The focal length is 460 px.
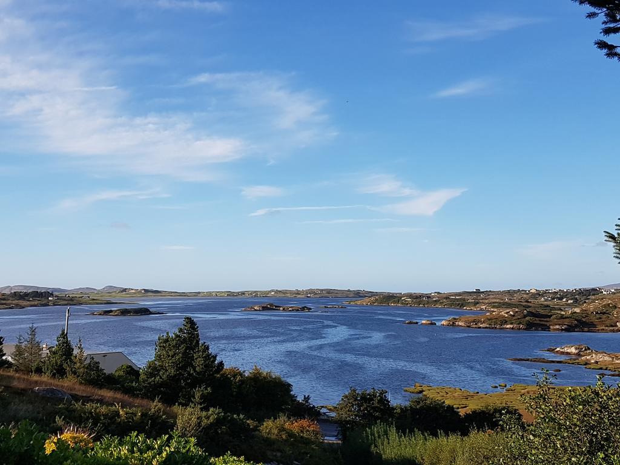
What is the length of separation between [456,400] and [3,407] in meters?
53.3

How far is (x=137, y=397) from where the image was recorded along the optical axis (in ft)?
104

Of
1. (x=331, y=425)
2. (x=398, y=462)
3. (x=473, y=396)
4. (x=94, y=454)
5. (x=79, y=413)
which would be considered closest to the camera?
(x=94, y=454)

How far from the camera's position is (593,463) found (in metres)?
9.63

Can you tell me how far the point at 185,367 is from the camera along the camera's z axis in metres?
36.4

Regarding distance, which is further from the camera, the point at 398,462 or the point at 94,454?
the point at 398,462

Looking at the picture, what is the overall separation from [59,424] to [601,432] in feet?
53.5

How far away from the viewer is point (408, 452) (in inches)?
971

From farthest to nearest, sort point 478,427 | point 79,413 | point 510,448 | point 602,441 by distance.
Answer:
point 478,427
point 79,413
point 510,448
point 602,441

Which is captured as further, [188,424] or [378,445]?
[378,445]

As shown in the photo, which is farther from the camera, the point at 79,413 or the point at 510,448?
the point at 79,413

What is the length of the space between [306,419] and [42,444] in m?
29.7

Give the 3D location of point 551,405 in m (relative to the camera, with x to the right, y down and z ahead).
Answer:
(5.95, 4.25, 11.41)

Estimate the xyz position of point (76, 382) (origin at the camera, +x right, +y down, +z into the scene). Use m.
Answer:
(-15.48, 9.94, 30.80)

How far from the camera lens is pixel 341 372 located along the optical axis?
79.7 metres

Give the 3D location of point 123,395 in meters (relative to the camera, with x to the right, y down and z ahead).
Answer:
(-12.20, 10.66, 30.44)

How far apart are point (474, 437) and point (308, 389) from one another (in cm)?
4803

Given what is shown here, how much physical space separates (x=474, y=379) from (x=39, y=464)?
272ft

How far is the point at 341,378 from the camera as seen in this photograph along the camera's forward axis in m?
75.3

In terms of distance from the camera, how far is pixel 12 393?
70.3 feet

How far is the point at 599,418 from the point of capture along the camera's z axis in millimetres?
10266

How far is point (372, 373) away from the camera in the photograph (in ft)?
259

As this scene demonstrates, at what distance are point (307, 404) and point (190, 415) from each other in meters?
29.7
